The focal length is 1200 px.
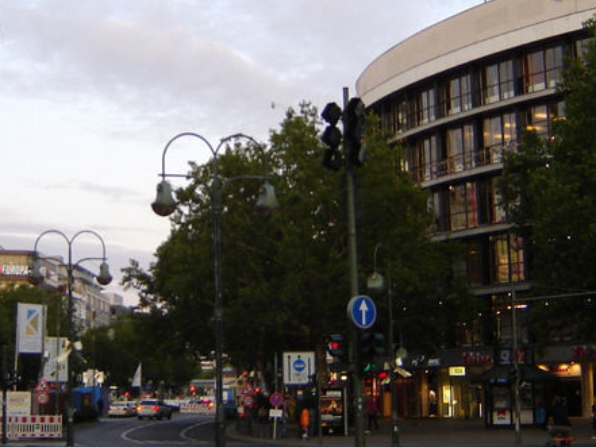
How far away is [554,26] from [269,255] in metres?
21.0

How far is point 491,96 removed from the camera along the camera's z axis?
72.8 metres

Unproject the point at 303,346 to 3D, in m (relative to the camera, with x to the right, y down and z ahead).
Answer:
(0.25, 6.46, 63.87)

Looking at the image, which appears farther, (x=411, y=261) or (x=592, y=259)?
(x=411, y=261)

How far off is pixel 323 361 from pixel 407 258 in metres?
6.78

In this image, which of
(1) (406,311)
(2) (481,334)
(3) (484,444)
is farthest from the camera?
(2) (481,334)

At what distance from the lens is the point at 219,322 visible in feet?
101

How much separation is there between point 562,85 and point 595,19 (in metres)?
3.37

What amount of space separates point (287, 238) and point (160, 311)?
44.4 feet

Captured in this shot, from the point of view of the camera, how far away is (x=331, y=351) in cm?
2432

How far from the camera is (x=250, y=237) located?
205 feet

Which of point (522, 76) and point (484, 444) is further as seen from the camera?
point (522, 76)

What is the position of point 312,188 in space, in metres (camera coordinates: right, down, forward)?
(0.74, -1.78, 60.54)

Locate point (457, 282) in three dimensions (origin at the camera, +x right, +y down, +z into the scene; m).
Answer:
(8.42, 3.12, 64.78)

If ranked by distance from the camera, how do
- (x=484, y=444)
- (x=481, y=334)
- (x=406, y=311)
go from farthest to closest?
(x=481, y=334)
(x=406, y=311)
(x=484, y=444)

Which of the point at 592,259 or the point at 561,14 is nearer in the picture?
the point at 592,259

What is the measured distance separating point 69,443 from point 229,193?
68.3 feet

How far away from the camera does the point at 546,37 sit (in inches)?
2677

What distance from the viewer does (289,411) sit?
73.8 m

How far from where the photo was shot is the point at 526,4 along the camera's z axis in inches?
2728

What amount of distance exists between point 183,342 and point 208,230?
7.98m

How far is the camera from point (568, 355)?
6810 cm

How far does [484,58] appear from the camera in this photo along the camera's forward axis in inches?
2855
